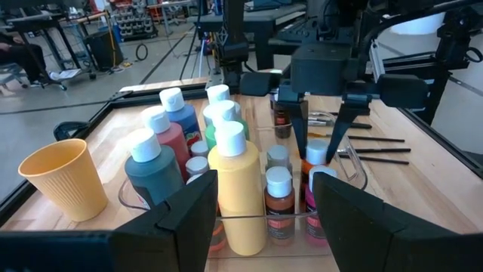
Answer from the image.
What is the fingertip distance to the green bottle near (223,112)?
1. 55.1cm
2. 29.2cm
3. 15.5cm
3. 15.5cm
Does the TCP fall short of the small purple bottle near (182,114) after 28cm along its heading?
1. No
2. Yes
1. No
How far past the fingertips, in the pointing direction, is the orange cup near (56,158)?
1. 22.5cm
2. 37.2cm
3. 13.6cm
1. 22.5cm
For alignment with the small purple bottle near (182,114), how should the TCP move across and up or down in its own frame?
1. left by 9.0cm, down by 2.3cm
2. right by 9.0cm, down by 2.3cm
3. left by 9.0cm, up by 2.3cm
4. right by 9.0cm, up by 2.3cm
1. left by 9.0cm, down by 2.3cm
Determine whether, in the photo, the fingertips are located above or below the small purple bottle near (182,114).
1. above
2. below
2. below
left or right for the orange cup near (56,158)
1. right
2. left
2. left
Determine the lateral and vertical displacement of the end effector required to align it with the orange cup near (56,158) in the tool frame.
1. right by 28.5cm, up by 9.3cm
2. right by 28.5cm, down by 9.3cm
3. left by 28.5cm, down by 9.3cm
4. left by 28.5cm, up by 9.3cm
3. left by 28.5cm, down by 9.3cm
